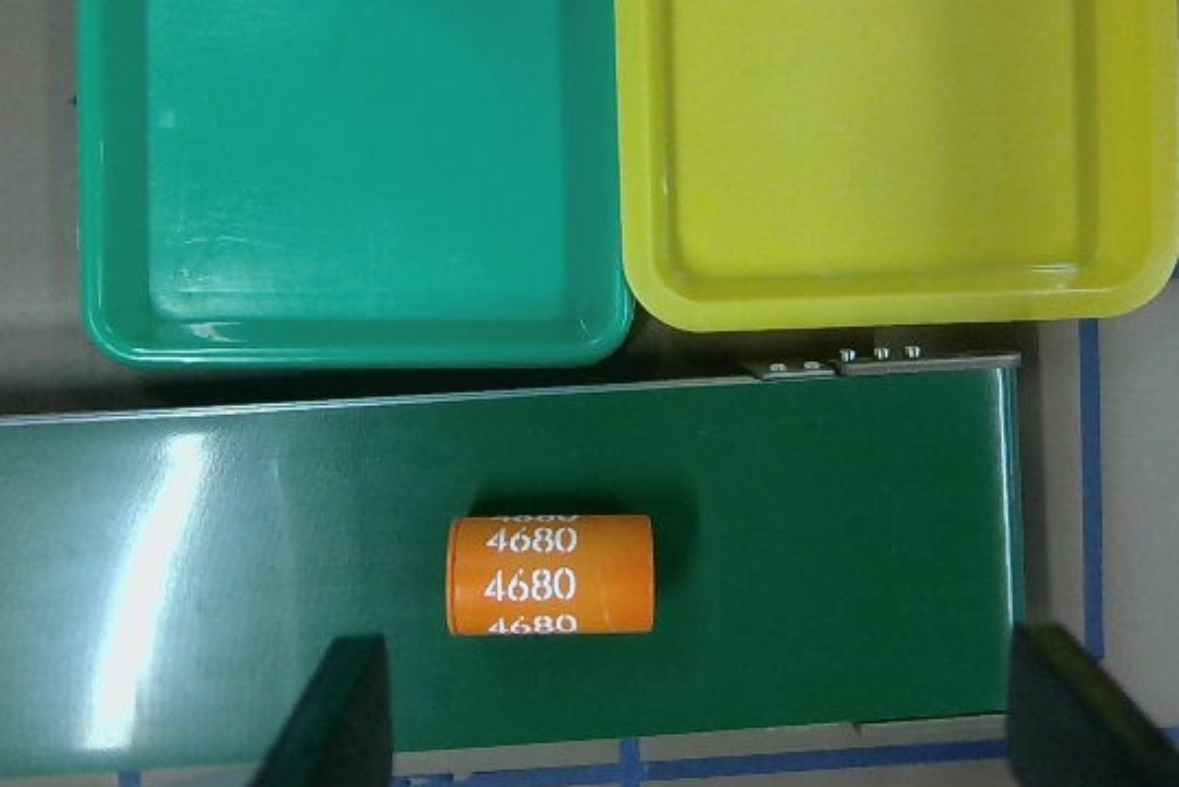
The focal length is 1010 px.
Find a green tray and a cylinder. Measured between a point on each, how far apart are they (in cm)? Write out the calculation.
Green tray: pixel (351, 49), depth ≈ 48.9 cm
Cylinder: pixel (527, 575), depth ≈ 41.0 cm
Difference in the image plane ≈ 24.9 cm
Depth difference = 48.9 - 41.0 = 7.9 cm
Straight-line distance = sqrt(difference in the image plane^2 + depth difference^2) = sqrt(24.9^2 + 7.9^2) = 26.1 cm
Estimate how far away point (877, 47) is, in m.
0.502
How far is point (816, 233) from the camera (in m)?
0.503
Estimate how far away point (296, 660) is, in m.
0.431
